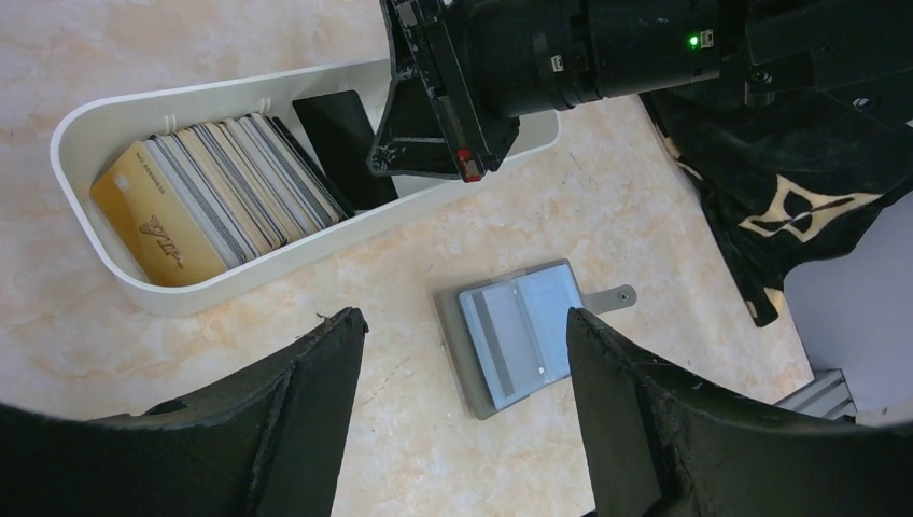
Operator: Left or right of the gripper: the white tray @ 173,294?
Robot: left
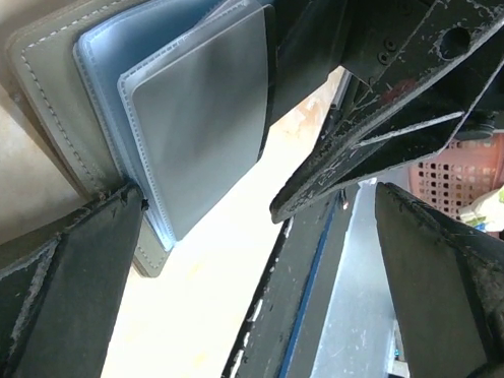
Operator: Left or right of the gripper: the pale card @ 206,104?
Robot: left
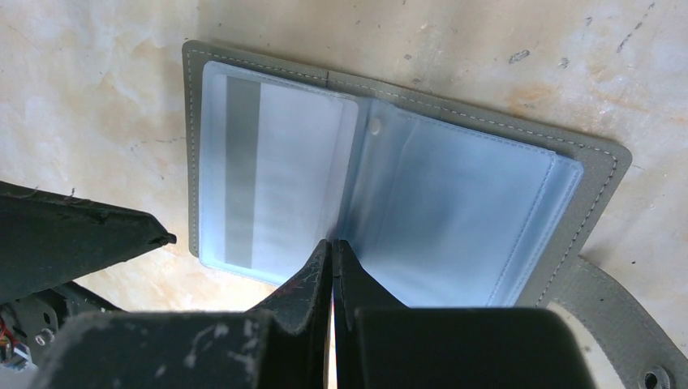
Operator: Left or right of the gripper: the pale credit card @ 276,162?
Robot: left
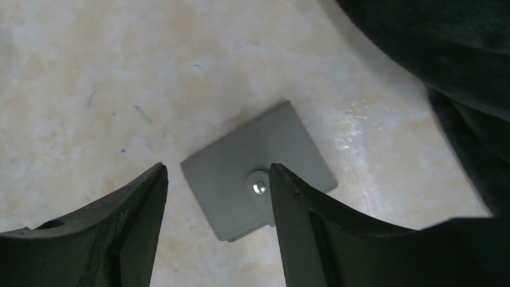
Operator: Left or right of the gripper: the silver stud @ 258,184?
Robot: right
